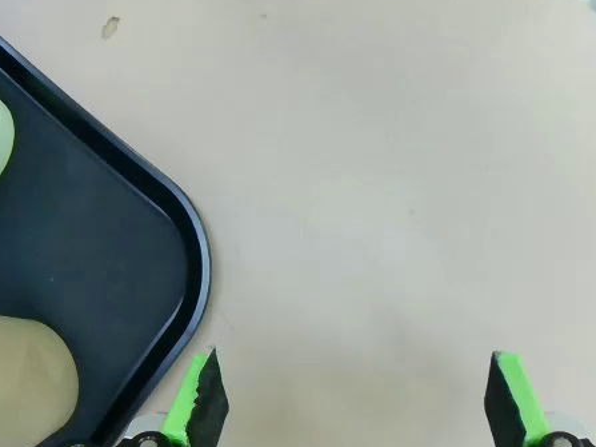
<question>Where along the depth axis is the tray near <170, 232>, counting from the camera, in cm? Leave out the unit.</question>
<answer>24.9</answer>
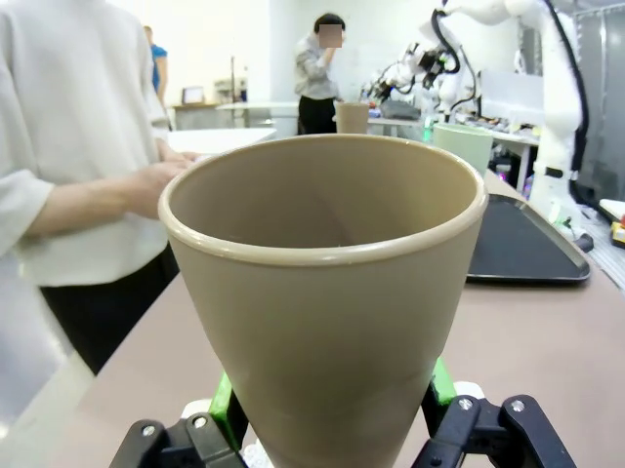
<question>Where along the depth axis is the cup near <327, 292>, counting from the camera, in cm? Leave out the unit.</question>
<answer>5.8</answer>
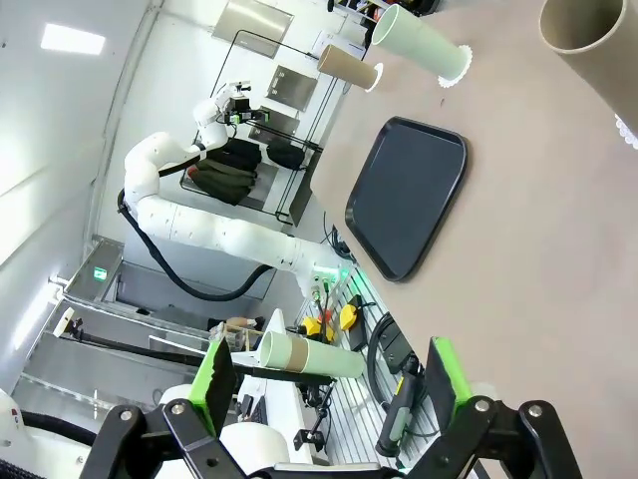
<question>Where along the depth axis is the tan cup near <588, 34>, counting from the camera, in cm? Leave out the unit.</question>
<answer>20.3</answer>
